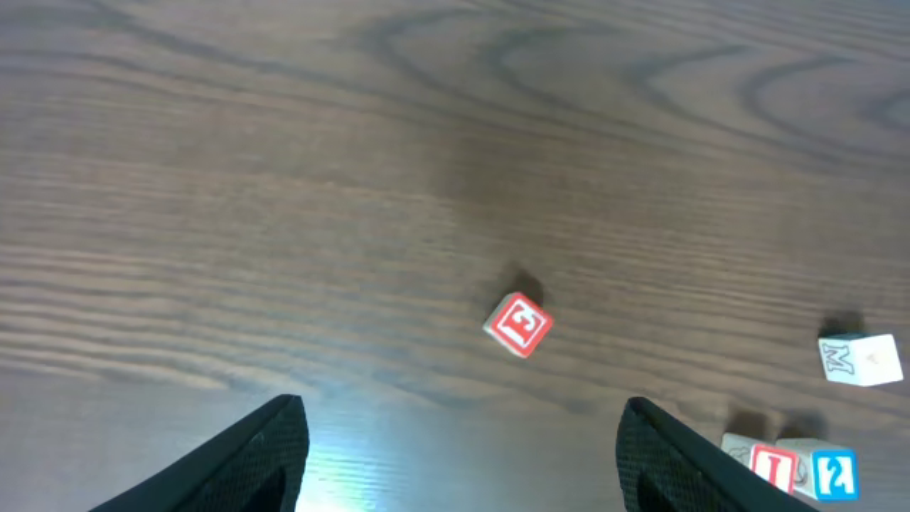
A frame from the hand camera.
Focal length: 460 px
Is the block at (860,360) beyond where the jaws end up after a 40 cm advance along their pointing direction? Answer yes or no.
No.
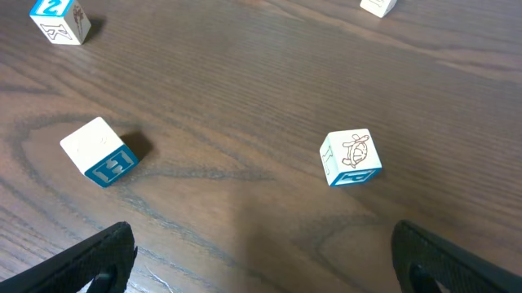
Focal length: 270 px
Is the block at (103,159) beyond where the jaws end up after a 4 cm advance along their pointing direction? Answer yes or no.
Yes.
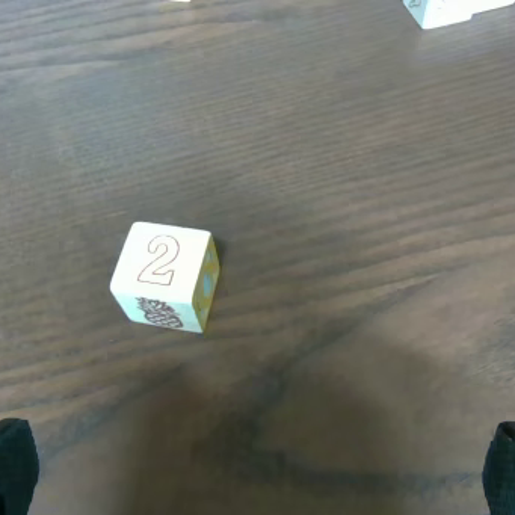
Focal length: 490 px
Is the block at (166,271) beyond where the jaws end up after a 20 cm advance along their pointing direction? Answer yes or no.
No.
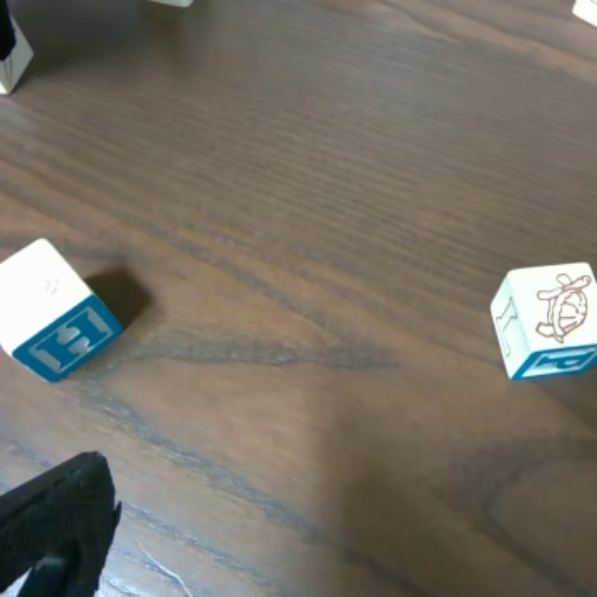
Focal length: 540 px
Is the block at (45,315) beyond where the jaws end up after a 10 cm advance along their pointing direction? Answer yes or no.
No.
